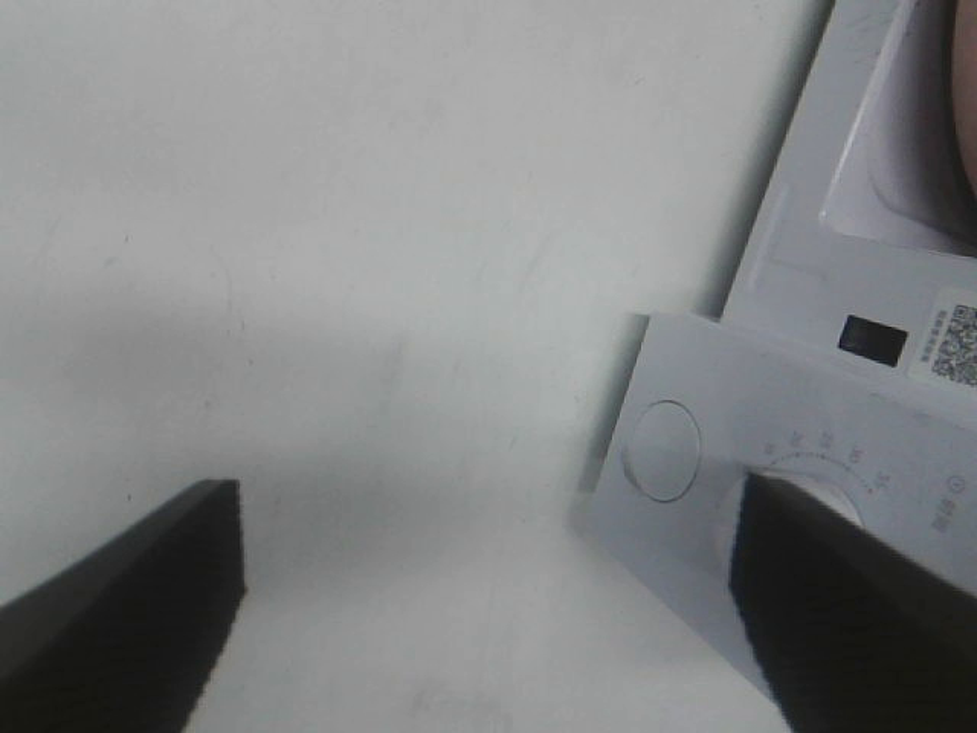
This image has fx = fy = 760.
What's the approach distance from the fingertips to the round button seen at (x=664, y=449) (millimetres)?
142
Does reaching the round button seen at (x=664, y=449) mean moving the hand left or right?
right
